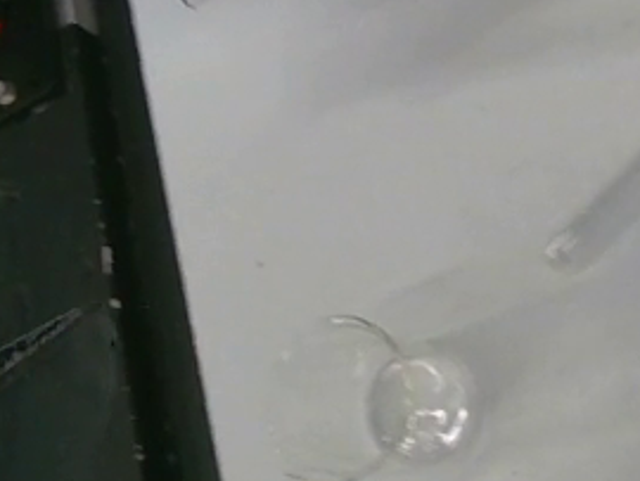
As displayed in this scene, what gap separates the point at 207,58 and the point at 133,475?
210 millimetres

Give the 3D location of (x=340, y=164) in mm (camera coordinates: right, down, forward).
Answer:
(10, -35, 426)

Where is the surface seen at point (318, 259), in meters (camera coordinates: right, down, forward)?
(0.000, 0.008, 0.421)

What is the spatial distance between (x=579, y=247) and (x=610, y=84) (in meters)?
0.07

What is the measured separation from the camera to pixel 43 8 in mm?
549

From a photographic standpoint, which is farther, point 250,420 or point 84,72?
point 84,72

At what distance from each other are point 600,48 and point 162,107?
232mm

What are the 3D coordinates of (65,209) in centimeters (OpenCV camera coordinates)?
(-13.5, -1.7, 50.6)

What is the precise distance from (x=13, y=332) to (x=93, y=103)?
132 mm

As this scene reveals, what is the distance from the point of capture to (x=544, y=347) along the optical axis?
35.8 centimetres

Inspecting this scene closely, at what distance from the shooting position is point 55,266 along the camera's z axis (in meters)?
0.50

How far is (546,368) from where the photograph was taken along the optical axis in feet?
1.17

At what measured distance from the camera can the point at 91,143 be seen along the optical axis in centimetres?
50.9

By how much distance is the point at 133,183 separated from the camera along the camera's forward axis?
506 mm

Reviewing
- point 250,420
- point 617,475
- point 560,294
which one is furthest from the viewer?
point 250,420

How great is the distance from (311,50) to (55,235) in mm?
172

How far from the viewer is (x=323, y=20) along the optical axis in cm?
45.0

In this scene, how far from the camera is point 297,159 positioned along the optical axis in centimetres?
44.0

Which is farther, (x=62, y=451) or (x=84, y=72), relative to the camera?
(x=84, y=72)

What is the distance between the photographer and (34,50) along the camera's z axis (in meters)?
0.54

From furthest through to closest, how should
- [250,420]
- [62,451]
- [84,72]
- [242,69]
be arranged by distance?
[84,72], [242,69], [250,420], [62,451]

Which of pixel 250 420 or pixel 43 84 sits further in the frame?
pixel 43 84

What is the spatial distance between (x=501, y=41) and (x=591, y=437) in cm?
17.1
